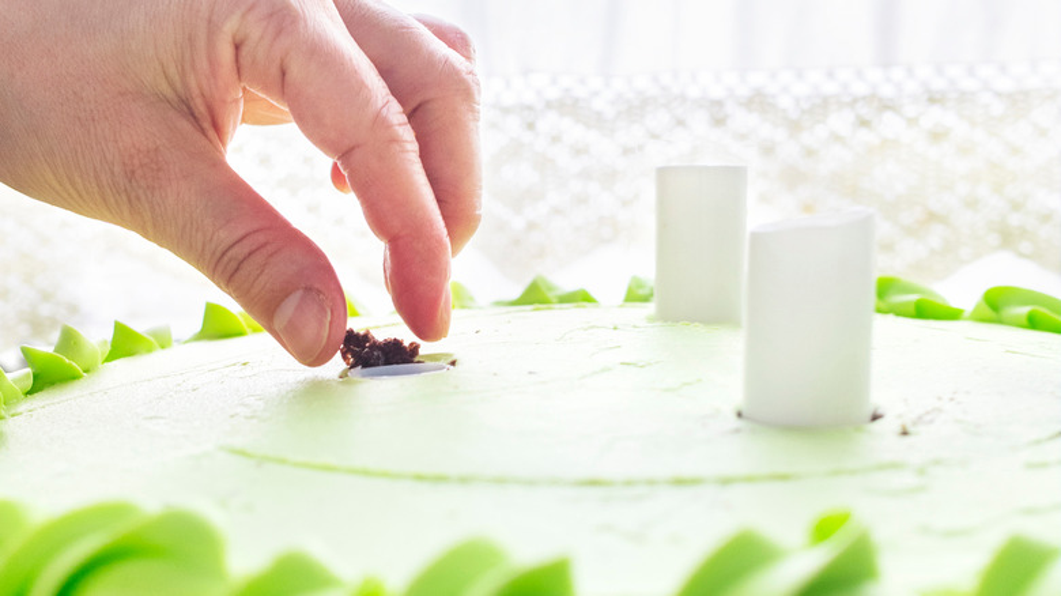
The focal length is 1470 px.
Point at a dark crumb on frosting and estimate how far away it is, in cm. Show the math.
Position in the image: (376, 350)
Edge pixels: (339, 349), (419, 354)
Size in the image = √((419 − 339)² + (354 − 349)²) = 80 px
True size ≈ 1.5 cm
Distance = focal length × true size / size in the image = 1470 × 1.5 / 80 = 27.6 cm
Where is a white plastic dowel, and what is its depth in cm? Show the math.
Position in the image: (810, 320)
Edge pixels: (799, 423), (820, 217)
Size in the image = √((820 − 799)² + (423 − 217)²) = 207 px
True size ≈ 3.1 cm
Distance = focal length × true size / size in the image = 1470 × 3.1 / 207 = 22.0 cm
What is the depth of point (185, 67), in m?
0.269
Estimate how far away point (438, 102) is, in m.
0.313
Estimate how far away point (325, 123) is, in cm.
27.1
